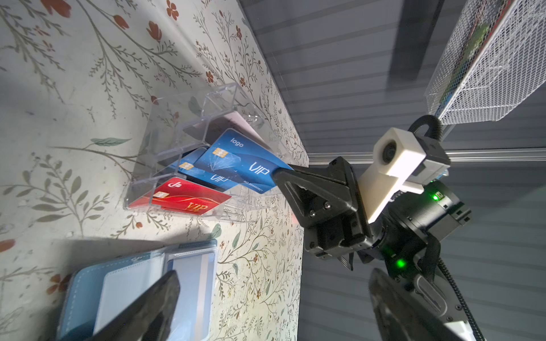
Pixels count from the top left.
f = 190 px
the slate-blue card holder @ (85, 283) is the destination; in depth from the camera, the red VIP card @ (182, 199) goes closer
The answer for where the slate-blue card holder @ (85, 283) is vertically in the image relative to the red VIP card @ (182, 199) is down.
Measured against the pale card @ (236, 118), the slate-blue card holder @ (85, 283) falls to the left in the image.
